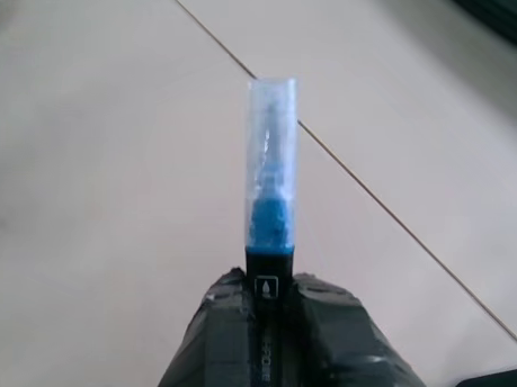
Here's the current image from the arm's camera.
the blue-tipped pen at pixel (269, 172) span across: 10 millimetres
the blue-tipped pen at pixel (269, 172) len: 37 millimetres
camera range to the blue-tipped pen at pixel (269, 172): 91 millimetres
